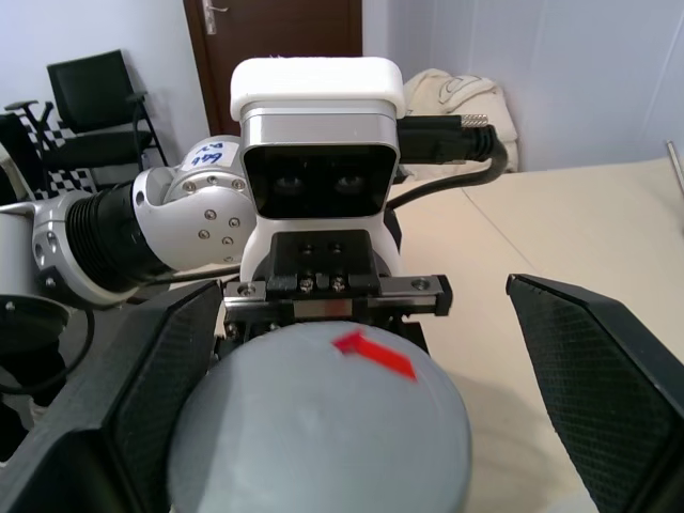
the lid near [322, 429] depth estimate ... 6.8 centimetres.
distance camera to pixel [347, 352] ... 8.1 centimetres.
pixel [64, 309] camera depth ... 26.0 centimetres.
